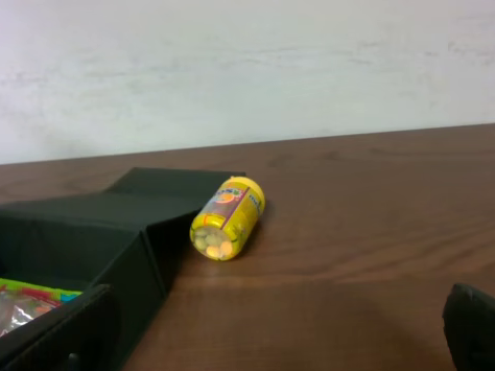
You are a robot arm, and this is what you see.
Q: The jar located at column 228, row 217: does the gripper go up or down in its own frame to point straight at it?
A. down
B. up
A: A. down
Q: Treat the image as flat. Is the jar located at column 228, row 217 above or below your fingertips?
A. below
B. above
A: B. above
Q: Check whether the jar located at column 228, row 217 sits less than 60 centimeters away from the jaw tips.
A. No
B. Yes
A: B. Yes
